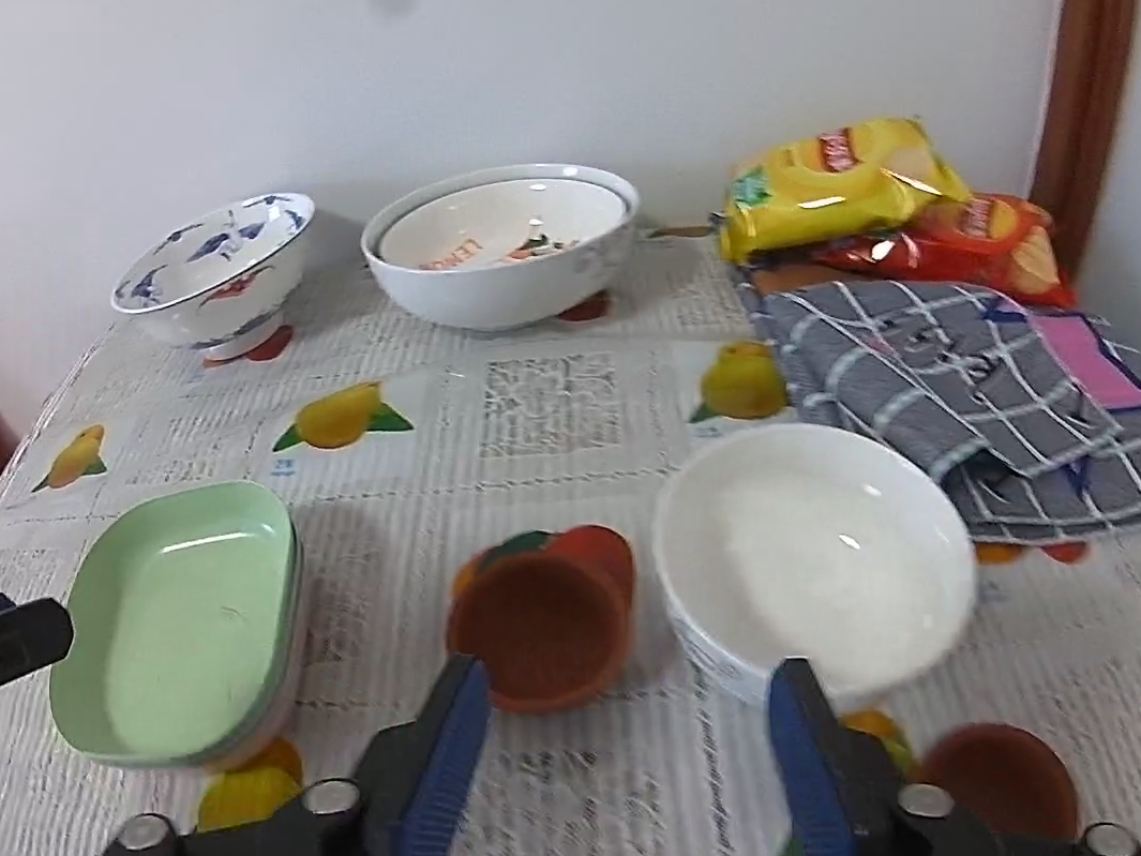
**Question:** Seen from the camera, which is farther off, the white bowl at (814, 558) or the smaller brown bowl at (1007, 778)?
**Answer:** The white bowl

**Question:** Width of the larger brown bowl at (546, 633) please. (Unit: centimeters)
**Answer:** 7.2 centimeters

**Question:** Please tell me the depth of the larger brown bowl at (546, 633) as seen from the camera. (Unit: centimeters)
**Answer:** 25.6 centimeters

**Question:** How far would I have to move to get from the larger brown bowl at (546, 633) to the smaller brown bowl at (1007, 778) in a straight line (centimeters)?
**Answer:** 18.9 centimeters

